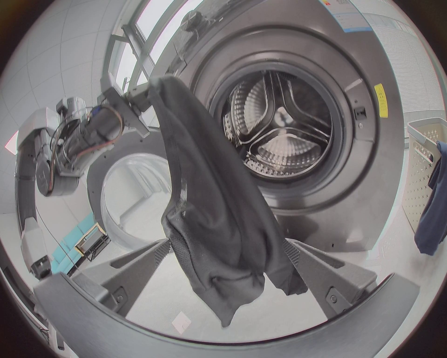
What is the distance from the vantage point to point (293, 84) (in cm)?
33.9

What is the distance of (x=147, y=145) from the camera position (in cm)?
29.8

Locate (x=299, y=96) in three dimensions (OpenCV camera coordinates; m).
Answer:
(0.280, -0.304, 0.351)

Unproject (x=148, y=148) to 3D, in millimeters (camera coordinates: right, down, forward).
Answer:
(-212, -86, 301)

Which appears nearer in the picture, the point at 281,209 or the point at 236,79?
the point at 236,79

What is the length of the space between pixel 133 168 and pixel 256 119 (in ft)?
1.685

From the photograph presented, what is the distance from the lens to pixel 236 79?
0.200 metres

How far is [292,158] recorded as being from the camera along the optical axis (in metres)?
0.502

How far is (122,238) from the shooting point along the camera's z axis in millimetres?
312

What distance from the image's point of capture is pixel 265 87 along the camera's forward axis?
0.403m

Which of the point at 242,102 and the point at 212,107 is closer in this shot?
the point at 212,107

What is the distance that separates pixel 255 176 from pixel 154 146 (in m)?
0.320

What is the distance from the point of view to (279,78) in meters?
0.352

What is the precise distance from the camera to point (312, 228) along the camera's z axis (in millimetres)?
300

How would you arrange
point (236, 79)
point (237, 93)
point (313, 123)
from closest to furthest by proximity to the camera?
1. point (236, 79)
2. point (313, 123)
3. point (237, 93)

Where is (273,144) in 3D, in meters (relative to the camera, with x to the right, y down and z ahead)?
(0.231, -0.155, 0.528)

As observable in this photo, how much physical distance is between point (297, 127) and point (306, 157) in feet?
0.453

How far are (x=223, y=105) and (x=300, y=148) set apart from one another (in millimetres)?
381

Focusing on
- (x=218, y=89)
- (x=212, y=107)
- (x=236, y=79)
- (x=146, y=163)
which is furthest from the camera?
(x=146, y=163)

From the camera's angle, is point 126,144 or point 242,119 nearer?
point 126,144

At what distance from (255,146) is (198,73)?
1.425 feet

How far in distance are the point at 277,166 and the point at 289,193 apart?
29.2 centimetres

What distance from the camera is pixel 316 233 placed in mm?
299
